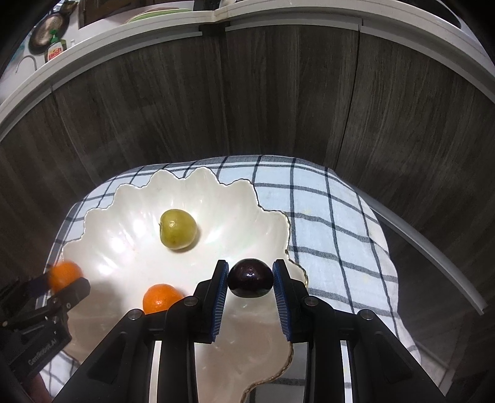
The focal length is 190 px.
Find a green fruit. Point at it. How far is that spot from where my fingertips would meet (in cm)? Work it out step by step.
Where the fingertips would meet: at (251, 266), depth ≈ 12.9 cm
Green fruit: at (178, 225), depth ≈ 20.0 cm
Forward = object depth − fingertip depth = 20.0 − 12.9 = 7.1 cm
Right of the fingertips ≈ -8.1 cm
Down from the fingertips ≈ -2.3 cm
Total distance = √(forward² + right² + down²) = √(7.1² + (-8.1)² + (-2.3)²) = 11.0 cm
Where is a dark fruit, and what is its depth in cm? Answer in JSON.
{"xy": [250, 279], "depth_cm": 10.7}
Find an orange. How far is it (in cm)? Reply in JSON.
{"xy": [160, 297], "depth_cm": 14.7}
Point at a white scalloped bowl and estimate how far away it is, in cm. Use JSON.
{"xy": [119, 252], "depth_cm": 21.7}
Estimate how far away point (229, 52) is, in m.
0.37
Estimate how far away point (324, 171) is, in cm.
31.7
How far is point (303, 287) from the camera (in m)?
0.09
